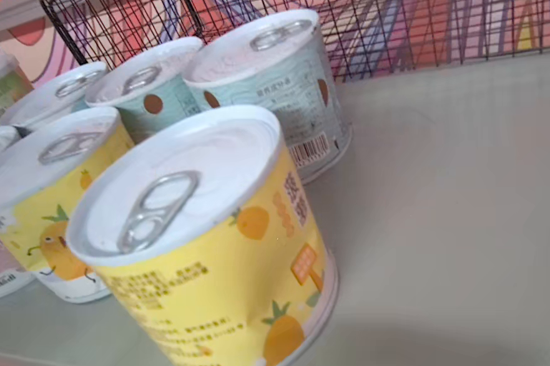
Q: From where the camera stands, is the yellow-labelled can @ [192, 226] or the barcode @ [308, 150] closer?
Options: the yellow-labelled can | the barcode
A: the yellow-labelled can
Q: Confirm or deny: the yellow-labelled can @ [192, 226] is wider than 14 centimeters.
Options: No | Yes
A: No
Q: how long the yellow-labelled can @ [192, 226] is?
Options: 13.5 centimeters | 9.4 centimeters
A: 9.4 centimeters
